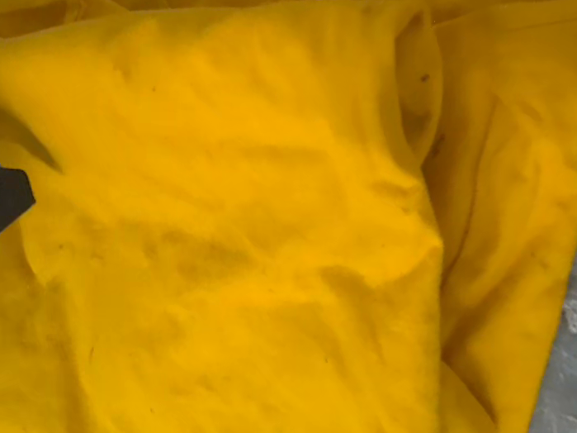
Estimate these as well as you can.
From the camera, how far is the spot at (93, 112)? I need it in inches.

7.8in

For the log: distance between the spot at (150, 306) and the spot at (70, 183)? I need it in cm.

6.0cm

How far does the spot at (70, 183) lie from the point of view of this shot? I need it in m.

0.228m

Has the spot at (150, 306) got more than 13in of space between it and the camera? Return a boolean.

False

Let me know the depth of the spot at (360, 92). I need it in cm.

14.5cm

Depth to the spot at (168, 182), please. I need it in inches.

7.7in

